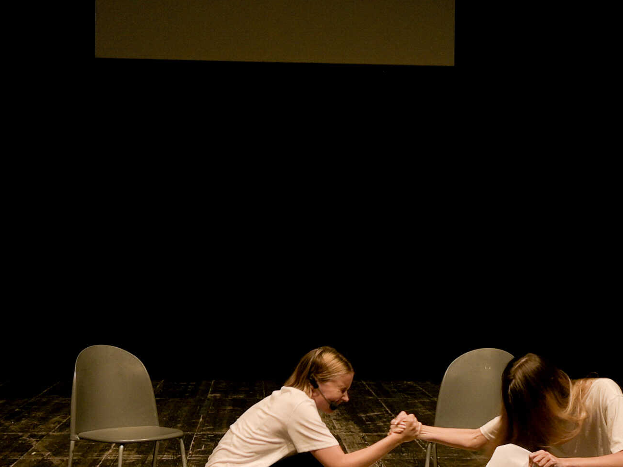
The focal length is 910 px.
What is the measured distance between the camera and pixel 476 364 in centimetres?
360

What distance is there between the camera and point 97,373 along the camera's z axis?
138 inches

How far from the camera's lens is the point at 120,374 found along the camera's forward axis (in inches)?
140

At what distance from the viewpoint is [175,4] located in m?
7.32

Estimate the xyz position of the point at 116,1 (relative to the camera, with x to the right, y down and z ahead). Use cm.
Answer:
(-154, -184, 735)

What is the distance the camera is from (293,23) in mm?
7311

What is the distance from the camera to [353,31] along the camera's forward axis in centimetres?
738

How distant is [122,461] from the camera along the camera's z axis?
4.37 meters

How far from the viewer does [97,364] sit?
11.6ft

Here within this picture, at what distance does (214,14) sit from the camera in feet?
24.0
